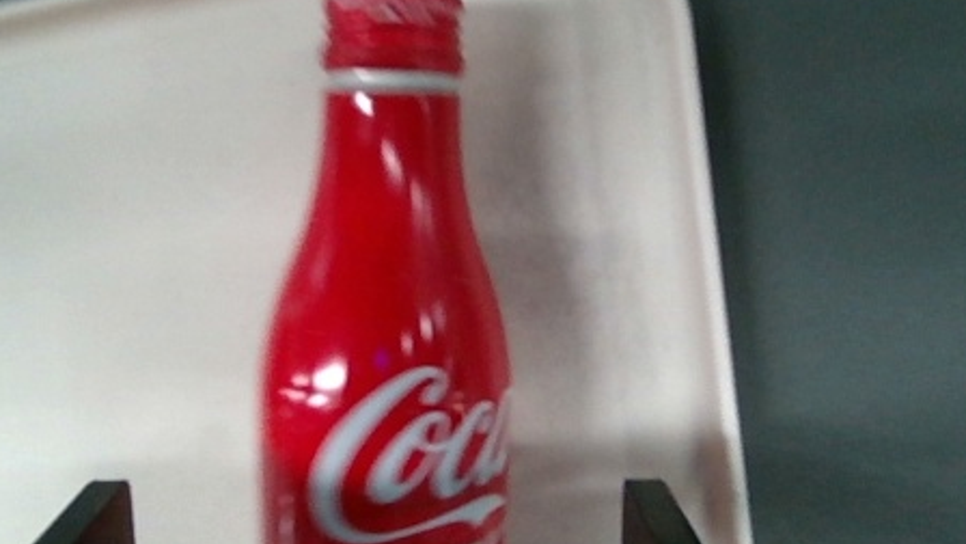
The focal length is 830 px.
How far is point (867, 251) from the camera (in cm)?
19.0
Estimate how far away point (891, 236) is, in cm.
18.9
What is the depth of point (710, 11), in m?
0.198
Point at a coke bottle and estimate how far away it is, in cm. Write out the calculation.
Position in the image: (393, 404)
Opposite edges: (268, 354), (505, 354)
Apparent size = 505 − 268 = 237 px
Real size ≈ 4.9 cm
Distance = focal length × real size / apparent size = 830 × 4.9 / 237 = 17.2 cm
